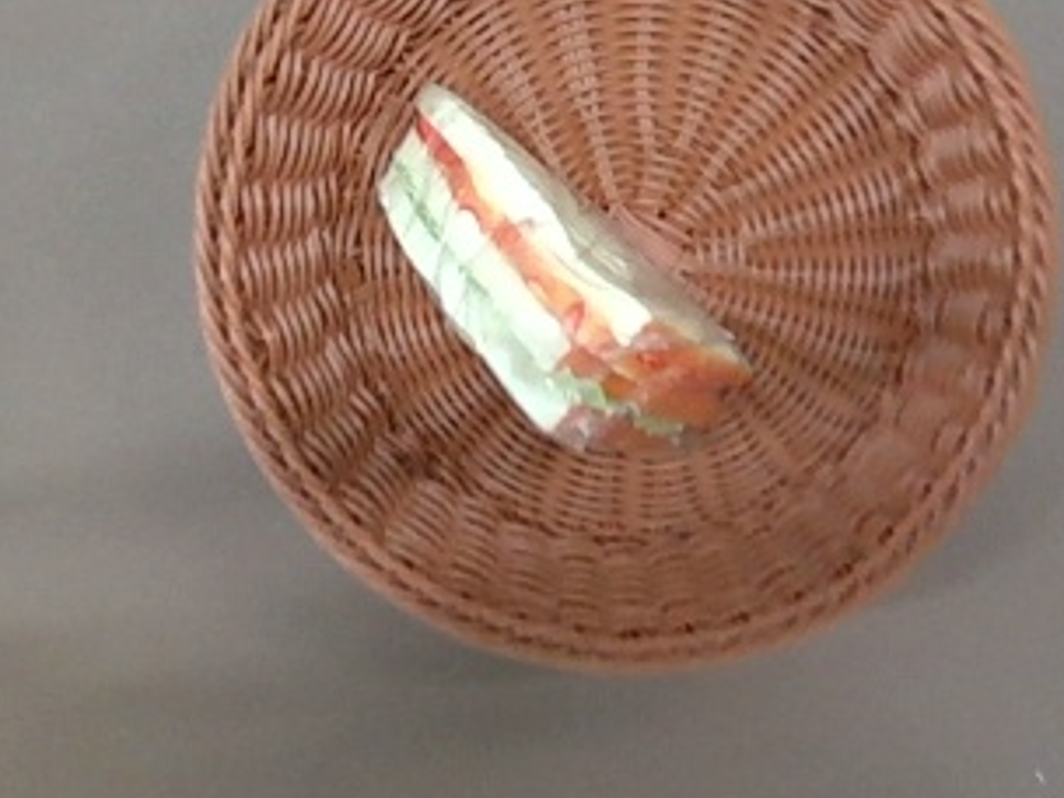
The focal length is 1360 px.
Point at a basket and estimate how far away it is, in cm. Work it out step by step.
Position in the image: (694, 12)
Edges: (197, 236), (1051, 236)
Span in pixels = 1051 − 197 = 854 px
Actual span ≈ 28.9 cm
Depth = focal length × actual span / span in pixels = 1360 × 28.9 / 854 = 46.0 cm
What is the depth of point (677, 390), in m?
0.444
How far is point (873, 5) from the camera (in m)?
0.462
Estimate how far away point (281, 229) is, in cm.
47.8
